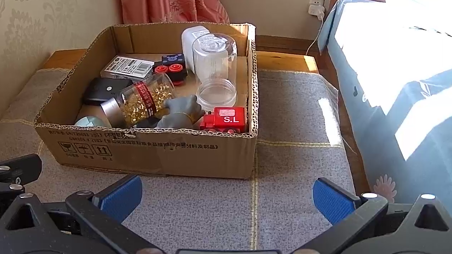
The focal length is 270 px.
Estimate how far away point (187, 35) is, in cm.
38.6
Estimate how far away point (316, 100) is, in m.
0.401
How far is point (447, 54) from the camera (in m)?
0.797
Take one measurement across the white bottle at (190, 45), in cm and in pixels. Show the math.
Actual size ≈ 5.8 cm
Endpoints: (185, 60), (198, 25)
Size in pixels = √((198 - 185)² + (60 - 25)²) = 37 px
